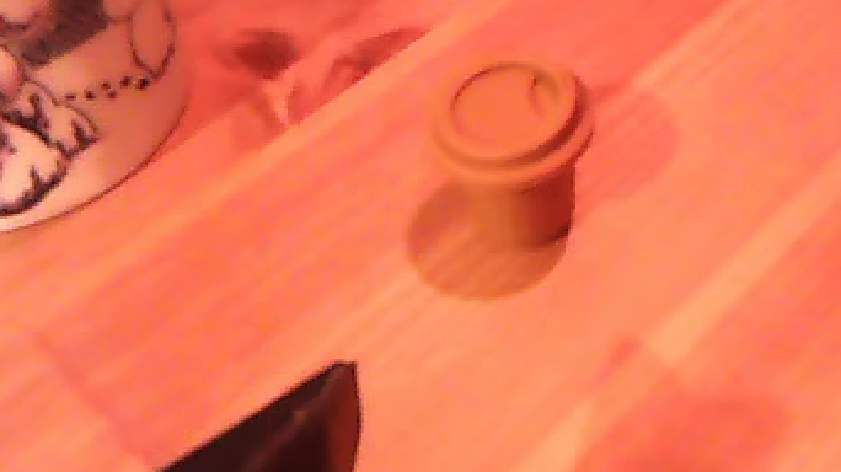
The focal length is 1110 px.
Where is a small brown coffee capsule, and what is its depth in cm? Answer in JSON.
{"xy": [512, 121], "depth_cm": 19.4}
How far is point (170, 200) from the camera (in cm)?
22.8
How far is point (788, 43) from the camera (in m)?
0.247
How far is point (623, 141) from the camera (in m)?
0.231
